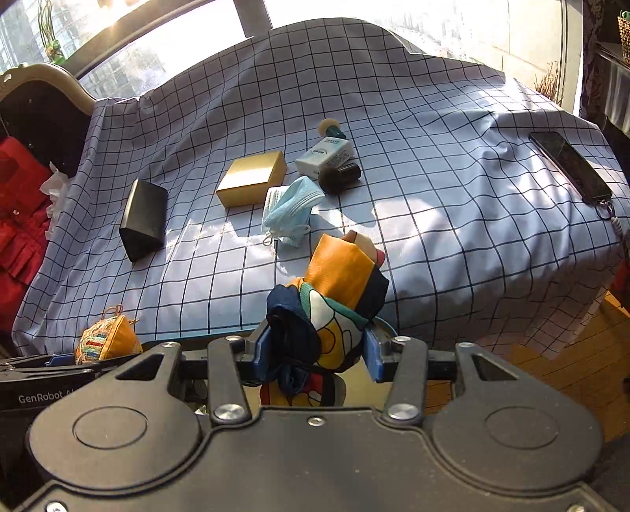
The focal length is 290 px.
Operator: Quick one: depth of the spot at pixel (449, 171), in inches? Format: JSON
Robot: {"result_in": 14.0}
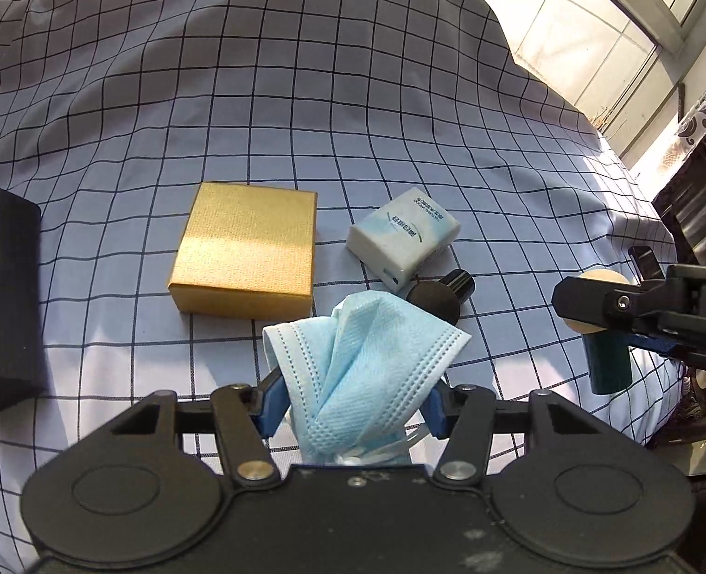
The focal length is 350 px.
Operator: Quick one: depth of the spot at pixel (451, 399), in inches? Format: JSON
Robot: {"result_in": 4.0}
